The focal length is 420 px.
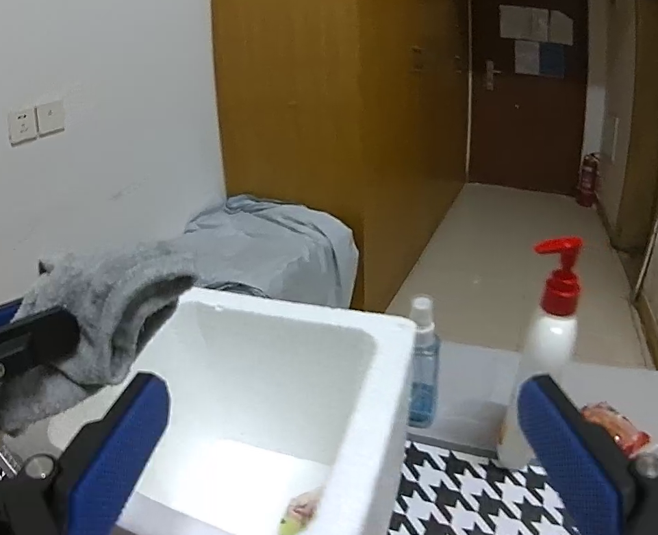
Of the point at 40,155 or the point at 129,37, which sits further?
the point at 129,37

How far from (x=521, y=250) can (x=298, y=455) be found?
7.889 feet

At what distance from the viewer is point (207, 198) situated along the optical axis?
1.56m

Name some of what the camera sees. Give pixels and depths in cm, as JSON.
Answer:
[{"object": "foam box", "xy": [265, 448], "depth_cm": 32.7}, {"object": "houndstooth-patterned counter", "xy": [485, 502], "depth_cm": 28.1}, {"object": "pump bottle", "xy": [543, 357], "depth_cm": 25.7}]

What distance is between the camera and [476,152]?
11.523 feet

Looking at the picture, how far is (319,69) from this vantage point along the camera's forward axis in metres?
1.26

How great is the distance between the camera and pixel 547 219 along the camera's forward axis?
9.233 feet

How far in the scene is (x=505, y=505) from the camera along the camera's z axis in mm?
274

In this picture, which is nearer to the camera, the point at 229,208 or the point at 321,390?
the point at 321,390

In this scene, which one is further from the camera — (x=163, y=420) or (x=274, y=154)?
(x=274, y=154)

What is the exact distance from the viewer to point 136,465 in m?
0.09

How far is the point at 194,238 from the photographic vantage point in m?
1.39

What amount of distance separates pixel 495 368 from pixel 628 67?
2.75 meters

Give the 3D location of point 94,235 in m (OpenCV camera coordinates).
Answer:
(-0.699, -0.091, 1.111)

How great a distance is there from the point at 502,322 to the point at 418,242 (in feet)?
2.26

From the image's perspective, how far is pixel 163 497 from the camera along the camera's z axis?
271mm

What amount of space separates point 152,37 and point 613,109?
3.07m

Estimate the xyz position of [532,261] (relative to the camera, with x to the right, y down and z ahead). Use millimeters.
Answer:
(1181, -30, 2243)
